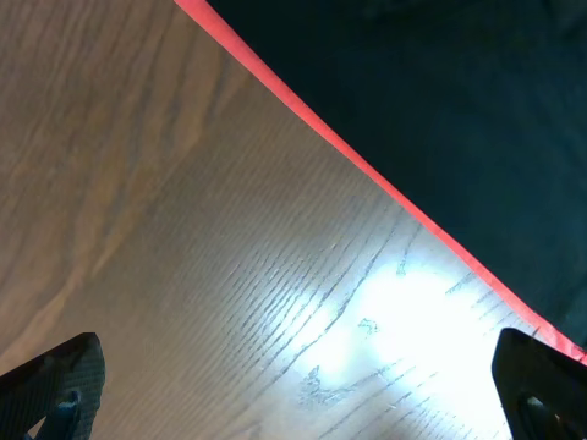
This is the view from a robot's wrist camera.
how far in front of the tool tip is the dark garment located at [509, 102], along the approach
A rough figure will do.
20 centimeters
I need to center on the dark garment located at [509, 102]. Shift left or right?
right
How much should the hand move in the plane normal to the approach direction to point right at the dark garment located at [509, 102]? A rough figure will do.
right: 14 centimeters, up: 3 centimeters
